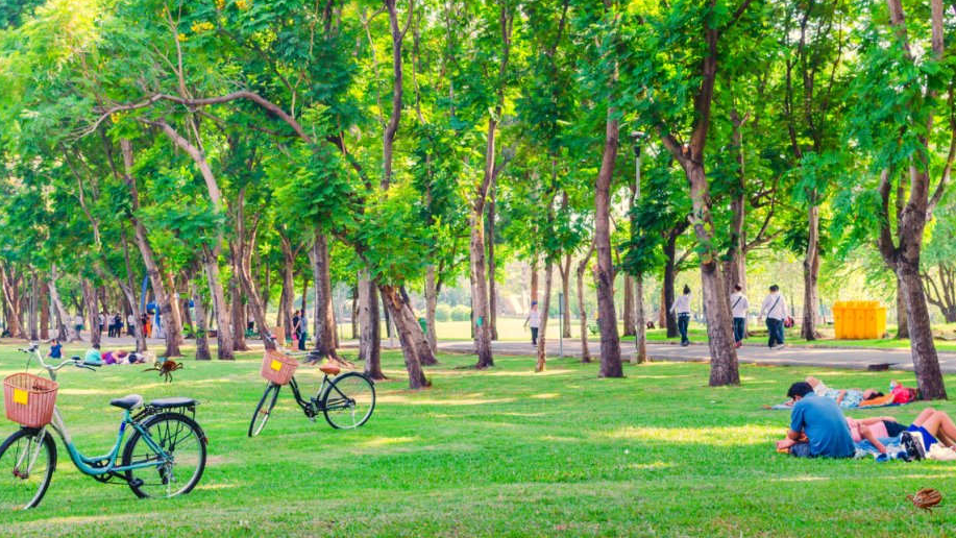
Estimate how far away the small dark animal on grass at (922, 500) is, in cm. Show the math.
Endpoints: (907, 498), (943, 498)
True span ≈ 27.4 cm
Span in pixels = 943 − 907 = 36 px
Focal length ≈ 1040 px
Depth = focal length × true span / span in pixels = 1040 × 27.4 / 36 = 791.6 cm
